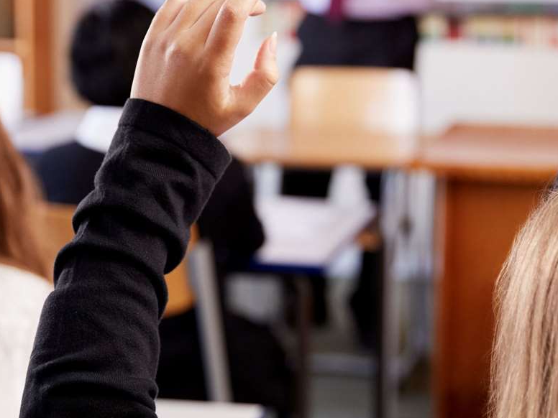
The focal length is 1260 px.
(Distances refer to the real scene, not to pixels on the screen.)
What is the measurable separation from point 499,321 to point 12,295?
79 centimetres

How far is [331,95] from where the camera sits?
4.13 m

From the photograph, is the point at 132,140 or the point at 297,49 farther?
the point at 297,49

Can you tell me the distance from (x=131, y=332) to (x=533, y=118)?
448 cm

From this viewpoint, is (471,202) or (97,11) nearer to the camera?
(97,11)

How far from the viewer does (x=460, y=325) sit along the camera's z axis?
138 inches

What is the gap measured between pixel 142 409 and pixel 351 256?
450 centimetres

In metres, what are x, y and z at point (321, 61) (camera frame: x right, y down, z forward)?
(0.16, -0.55, 4.64)

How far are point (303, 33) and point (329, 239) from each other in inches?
72.6

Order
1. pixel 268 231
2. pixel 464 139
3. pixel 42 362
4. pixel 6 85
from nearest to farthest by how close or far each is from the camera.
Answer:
1. pixel 42 362
2. pixel 268 231
3. pixel 464 139
4. pixel 6 85

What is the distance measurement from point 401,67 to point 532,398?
405 cm

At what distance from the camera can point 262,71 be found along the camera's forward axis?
2.43 feet

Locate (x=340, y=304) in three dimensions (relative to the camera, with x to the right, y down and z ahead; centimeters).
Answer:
(23, 36, 484)

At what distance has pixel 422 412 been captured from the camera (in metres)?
3.72

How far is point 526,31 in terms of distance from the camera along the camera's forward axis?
200 inches

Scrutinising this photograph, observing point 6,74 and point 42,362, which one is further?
point 6,74

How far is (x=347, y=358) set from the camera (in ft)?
13.4

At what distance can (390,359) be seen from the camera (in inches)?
141

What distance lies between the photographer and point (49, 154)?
256cm

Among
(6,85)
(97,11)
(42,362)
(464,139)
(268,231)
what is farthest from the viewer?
(6,85)

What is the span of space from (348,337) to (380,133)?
31.8 inches

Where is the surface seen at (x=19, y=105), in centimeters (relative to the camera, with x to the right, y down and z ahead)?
(-98, -39, 469)

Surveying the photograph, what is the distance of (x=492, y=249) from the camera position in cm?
343
